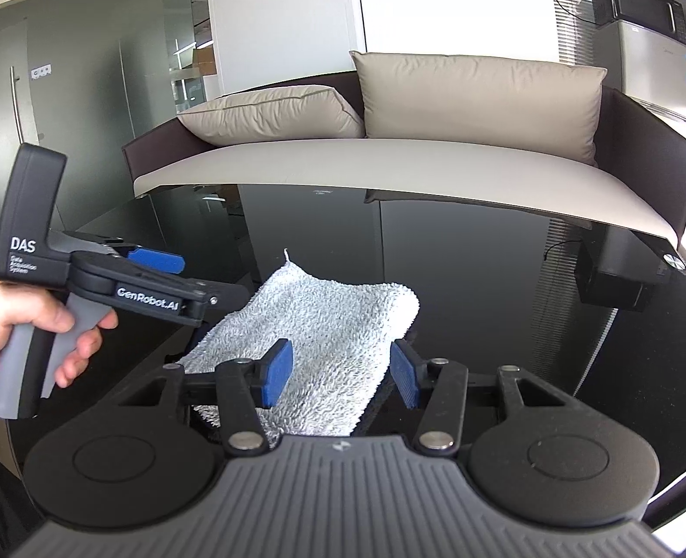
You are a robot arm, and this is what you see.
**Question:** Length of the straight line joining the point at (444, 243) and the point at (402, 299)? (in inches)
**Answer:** 6.0

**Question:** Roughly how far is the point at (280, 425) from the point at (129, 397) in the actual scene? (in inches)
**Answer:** 3.7

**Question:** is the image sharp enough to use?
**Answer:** Yes, mostly sharp and well lit.

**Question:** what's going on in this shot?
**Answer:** A gripper's jaws are in front of a light cloth on a glossy black table, with a hand holding a second gripper device at left and a sofa behind.

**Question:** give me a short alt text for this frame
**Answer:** Handheld grippers at a cloth on a table

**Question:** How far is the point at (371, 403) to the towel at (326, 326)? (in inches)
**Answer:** 2.6

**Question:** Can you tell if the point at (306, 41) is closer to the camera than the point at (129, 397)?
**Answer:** no

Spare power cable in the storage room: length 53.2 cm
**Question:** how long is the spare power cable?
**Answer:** The spare power cable is 53.2 cm long.

